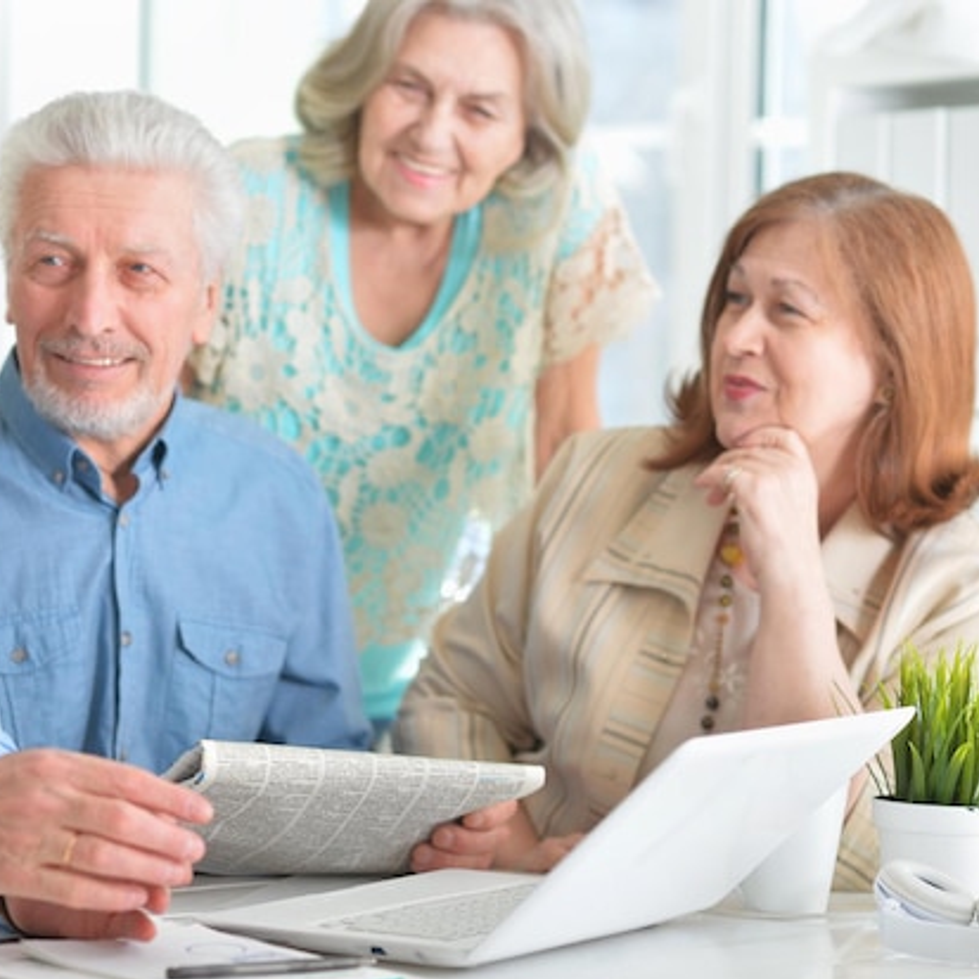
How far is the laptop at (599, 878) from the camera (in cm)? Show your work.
Edge pixels: (274, 942), (911, 715)
Physical span ≈ 33.2 cm
Span in the image = √((911 - 274)² + (942 - 715)²) = 676 px
Focal length ≈ 3320 px
Depth = focal length × physical span / span in the image = 3320 × 33.2 / 676 = 163.1 cm
